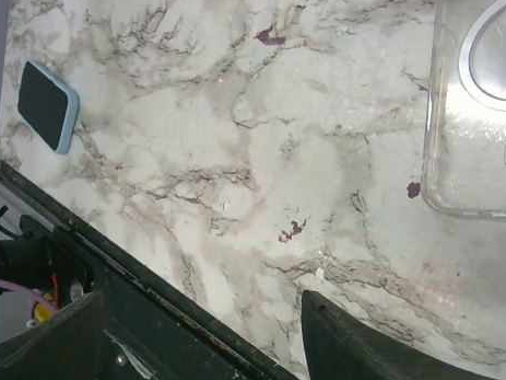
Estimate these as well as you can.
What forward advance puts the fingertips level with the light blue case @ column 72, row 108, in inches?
Around 13.6 in forward.

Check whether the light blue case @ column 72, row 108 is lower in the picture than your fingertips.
No.

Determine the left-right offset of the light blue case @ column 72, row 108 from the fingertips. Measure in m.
My estimate is 0.156 m to the left.

